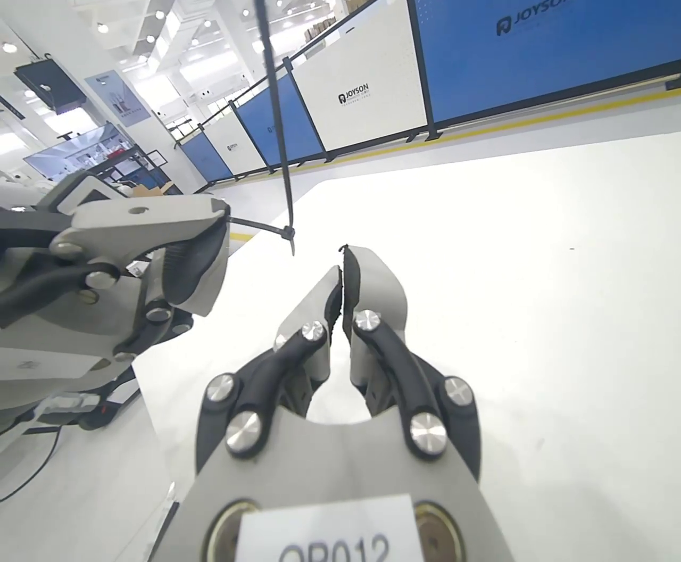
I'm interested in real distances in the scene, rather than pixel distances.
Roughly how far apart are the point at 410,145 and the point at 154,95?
495.6 cm

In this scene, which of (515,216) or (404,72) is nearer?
(515,216)

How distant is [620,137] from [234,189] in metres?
4.169

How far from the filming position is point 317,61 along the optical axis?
2310mm

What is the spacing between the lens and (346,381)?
221mm

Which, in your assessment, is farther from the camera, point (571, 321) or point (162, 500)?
point (162, 500)

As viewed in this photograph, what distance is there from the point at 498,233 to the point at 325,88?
286.2 cm

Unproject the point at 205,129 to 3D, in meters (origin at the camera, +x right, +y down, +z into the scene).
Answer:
(-2.318, -2.312, 3.945)

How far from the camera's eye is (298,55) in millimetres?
2376

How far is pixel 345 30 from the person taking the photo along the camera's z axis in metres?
2.020

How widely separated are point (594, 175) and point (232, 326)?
19.64 inches

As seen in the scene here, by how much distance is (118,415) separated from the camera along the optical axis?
49.36 inches

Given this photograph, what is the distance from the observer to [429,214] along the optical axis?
35.6 centimetres

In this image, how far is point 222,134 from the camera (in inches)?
150.04

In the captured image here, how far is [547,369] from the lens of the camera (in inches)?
6.70

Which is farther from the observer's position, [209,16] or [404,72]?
[209,16]

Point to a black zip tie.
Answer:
[255, 225]

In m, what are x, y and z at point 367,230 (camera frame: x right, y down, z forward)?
(0.039, -0.061, 0.391)
